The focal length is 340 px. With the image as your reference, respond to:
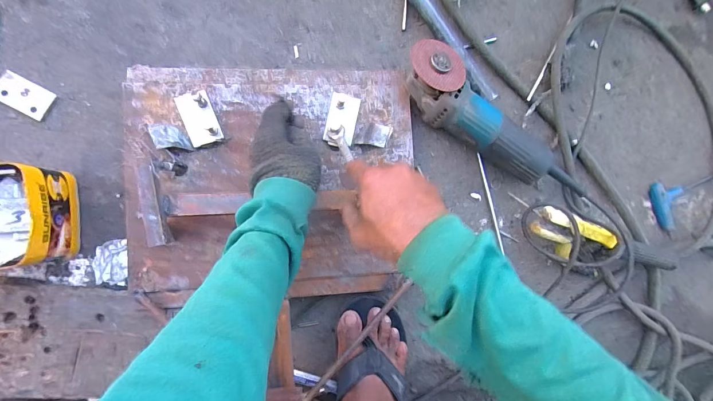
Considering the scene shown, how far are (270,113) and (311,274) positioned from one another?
21.4 centimetres

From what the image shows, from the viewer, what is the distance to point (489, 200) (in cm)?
53.4

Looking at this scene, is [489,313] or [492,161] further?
[492,161]

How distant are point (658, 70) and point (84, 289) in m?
0.956

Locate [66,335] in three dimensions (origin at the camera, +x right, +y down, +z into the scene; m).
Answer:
(-0.357, 0.166, 0.419)

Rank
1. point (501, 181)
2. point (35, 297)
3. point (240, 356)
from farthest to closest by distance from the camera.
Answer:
point (501, 181)
point (35, 297)
point (240, 356)

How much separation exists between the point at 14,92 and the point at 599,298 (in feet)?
2.950

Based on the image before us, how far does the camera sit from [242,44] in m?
0.490

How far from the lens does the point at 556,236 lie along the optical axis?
1.617 ft

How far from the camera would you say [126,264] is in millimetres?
435

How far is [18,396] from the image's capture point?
413mm

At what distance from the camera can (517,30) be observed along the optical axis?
1.854ft

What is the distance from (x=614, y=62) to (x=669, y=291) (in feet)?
1.345

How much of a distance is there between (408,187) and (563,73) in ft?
1.359

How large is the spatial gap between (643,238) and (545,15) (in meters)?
0.401

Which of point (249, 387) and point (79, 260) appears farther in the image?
point (79, 260)

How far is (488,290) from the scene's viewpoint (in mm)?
251

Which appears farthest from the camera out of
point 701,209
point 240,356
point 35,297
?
point 701,209

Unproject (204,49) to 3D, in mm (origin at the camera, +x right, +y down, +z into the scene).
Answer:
(-213, -213, 479)

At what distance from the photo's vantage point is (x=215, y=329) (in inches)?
9.56

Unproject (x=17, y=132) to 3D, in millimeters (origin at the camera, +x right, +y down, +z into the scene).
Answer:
(-436, -87, 437)

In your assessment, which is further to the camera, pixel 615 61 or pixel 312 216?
pixel 615 61

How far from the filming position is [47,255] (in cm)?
38.1
